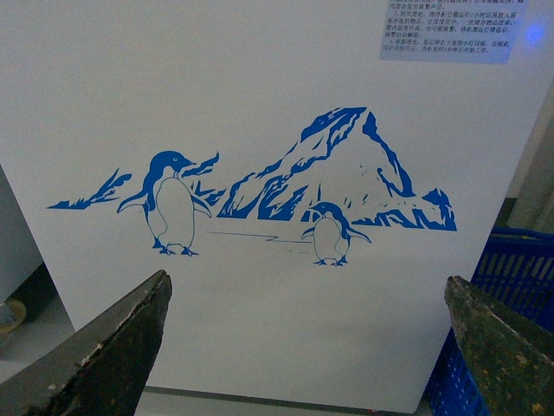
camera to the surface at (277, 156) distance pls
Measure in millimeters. 339
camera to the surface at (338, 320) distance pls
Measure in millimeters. 443
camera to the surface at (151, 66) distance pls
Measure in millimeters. 305
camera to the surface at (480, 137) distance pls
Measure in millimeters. 313
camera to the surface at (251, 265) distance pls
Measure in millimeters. 409
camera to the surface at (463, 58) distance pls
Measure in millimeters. 282
